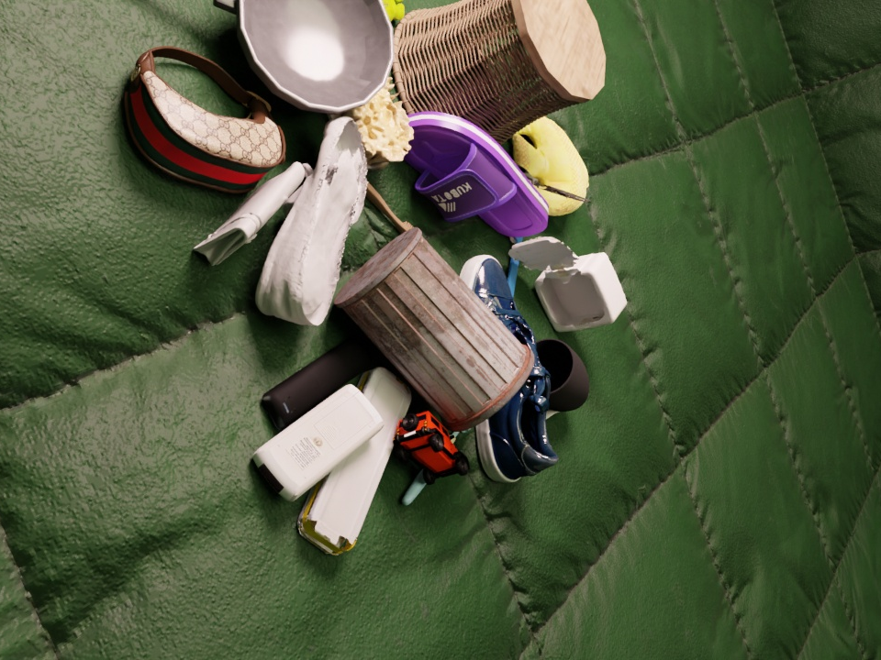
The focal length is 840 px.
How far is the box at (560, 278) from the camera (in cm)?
119.3
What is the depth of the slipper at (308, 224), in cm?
88.0
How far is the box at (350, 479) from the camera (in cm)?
88.7
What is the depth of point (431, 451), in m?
0.898
